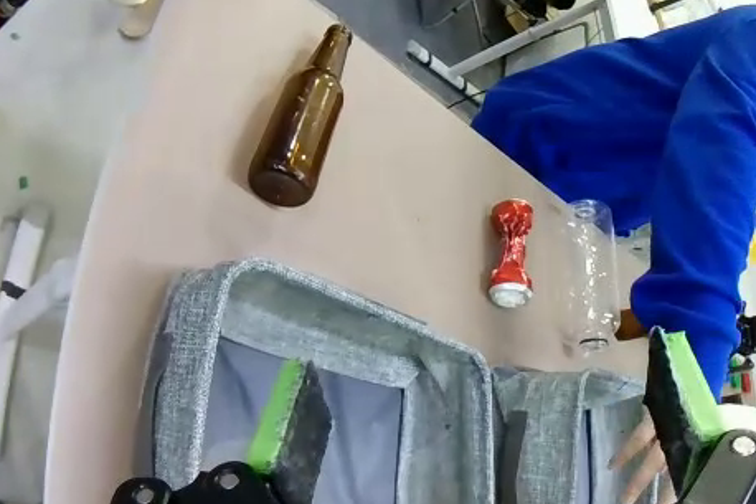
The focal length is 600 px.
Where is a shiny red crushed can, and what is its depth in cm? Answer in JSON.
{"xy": [512, 215], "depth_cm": 72.4}
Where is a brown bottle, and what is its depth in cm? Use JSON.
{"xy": [288, 161], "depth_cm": 44.0}
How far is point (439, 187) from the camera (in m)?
0.67
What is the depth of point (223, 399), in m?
0.38
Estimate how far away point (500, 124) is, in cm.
106.6
